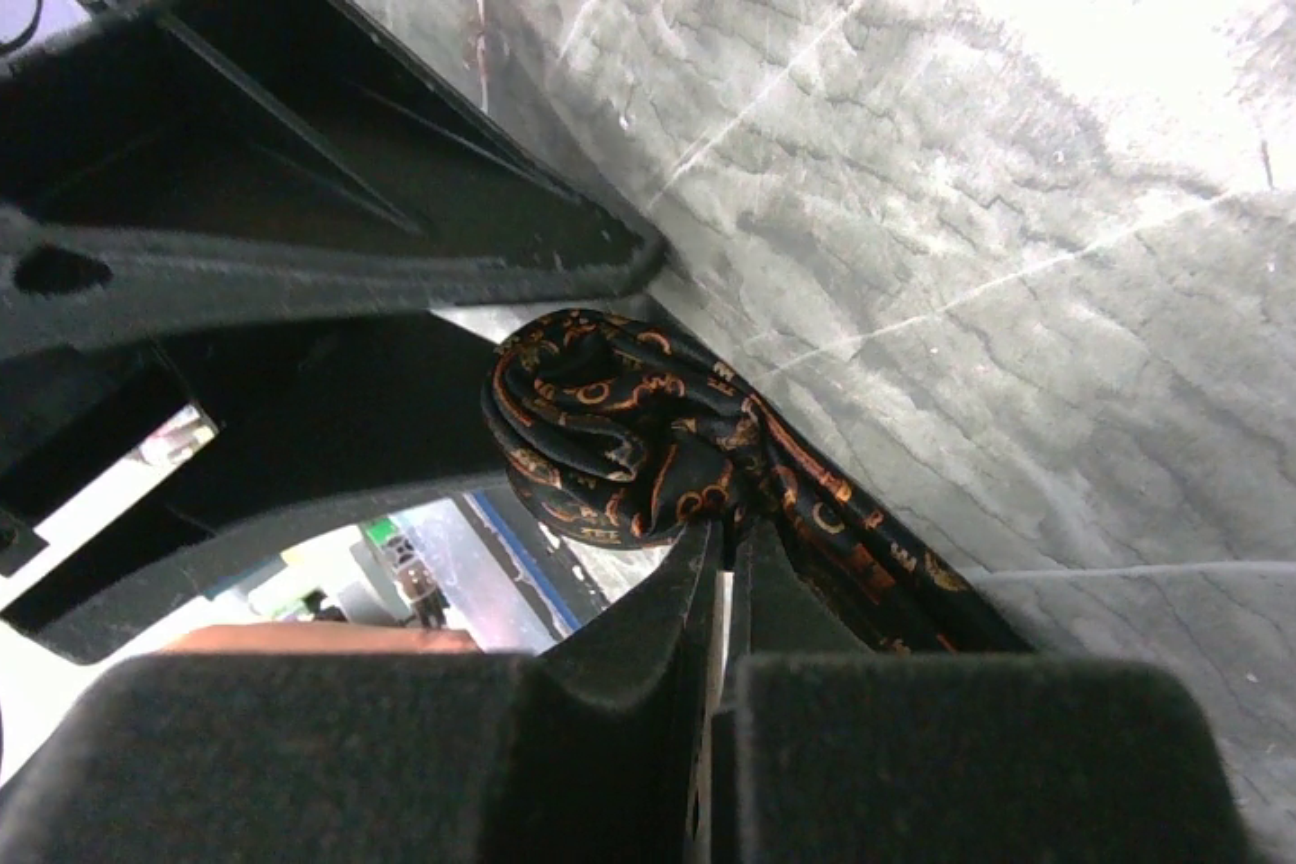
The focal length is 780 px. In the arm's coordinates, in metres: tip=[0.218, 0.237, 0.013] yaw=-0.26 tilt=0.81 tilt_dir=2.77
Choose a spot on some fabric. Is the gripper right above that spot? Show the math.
Fabric: at (647, 445)
Going straight down, the gripper lands at: (775, 496)
Error right in the picture ≈ -0.014 m
Error up in the picture ≈ 0.017 m
Picture right, in the arm's axes = (cos(yaw), sin(yaw)) = (cos(-0.26), sin(-0.26)) = (0.966, -0.257)
Picture up, in the arm's axes = (-sin(yaw), cos(yaw)) = (0.257, 0.966)
Move = error right × picture right + error up × picture up = -0.014 × (0.966, -0.257) + 0.017 × (0.257, 0.966) = (-0.009, 0.020) m
New position = tip + move = (0.218, 0.237) + (-0.009, 0.020) = (0.209, 0.257) m
Distance to move = √((-0.009)² + 0.020²) = 0.022 m
Lined up (within 0.02 m)? 0.022 ≥ 0.02, so no
